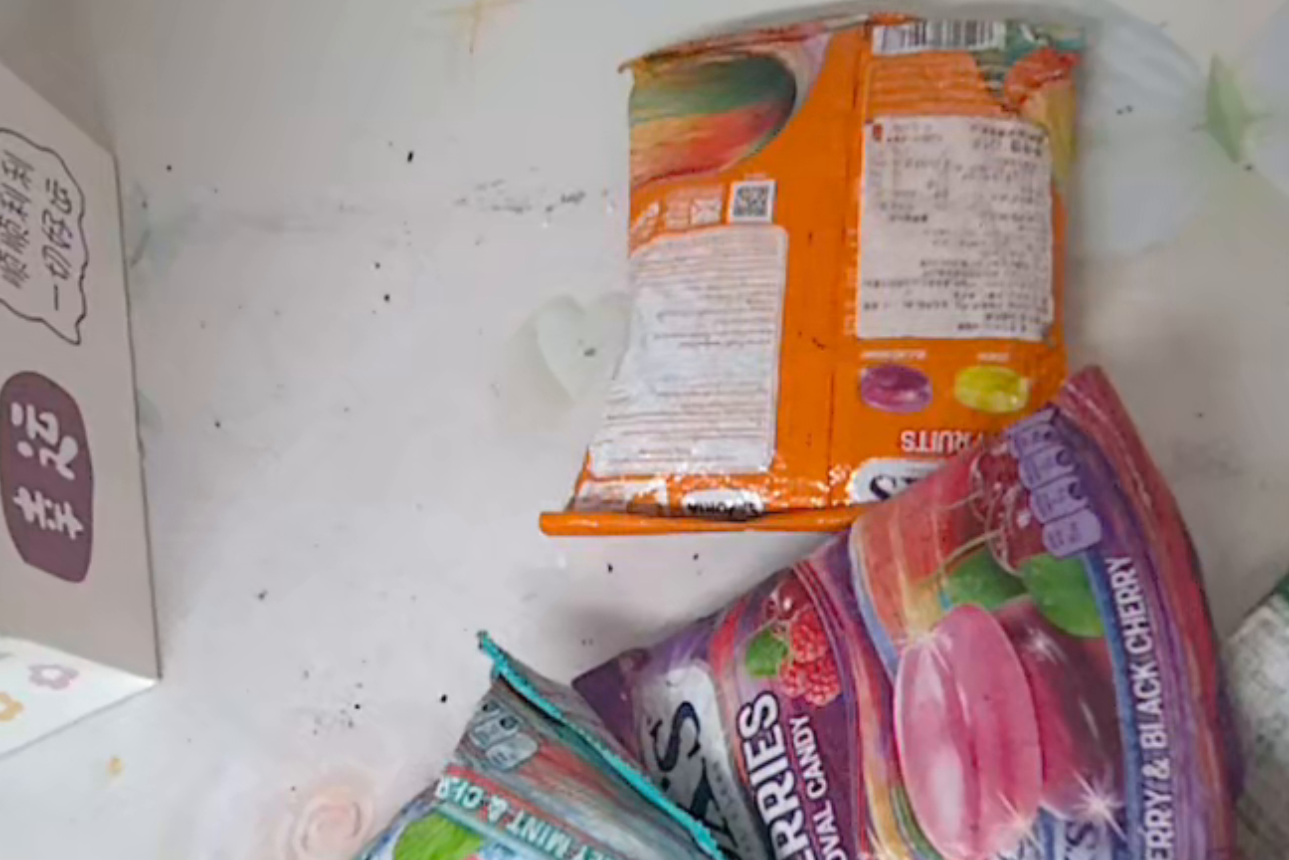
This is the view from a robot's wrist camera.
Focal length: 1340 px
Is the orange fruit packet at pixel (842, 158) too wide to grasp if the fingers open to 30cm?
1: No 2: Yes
1: No
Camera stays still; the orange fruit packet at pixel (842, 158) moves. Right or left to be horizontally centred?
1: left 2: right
1: left
